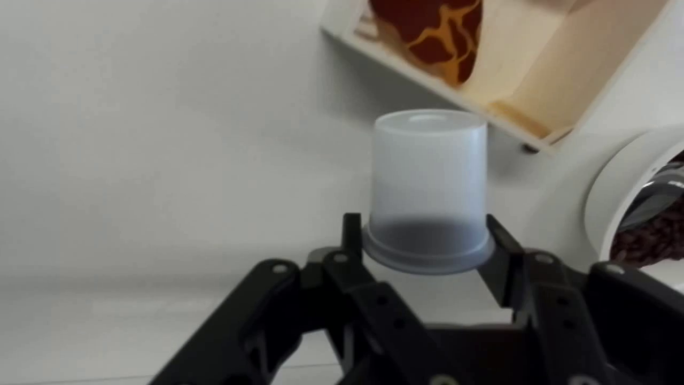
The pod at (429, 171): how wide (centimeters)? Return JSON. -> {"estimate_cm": 4.3}
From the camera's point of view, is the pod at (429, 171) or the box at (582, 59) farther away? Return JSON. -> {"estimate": "box"}
